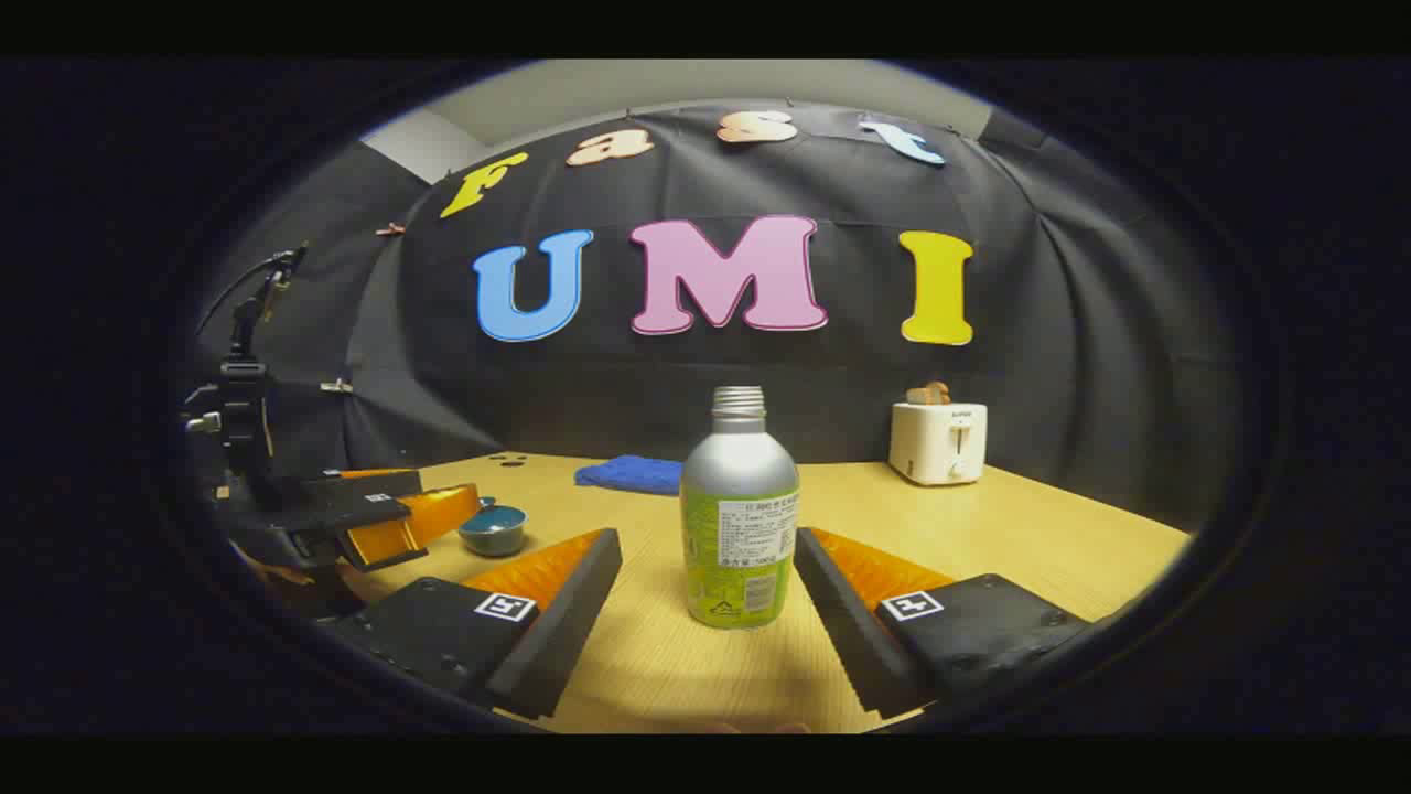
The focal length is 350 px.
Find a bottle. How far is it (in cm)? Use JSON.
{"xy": [736, 470], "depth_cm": 16.5}
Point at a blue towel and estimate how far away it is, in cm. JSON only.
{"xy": [644, 475], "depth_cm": 54.9}
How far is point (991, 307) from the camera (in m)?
0.540
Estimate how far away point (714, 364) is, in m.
0.654
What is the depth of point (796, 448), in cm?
68.1
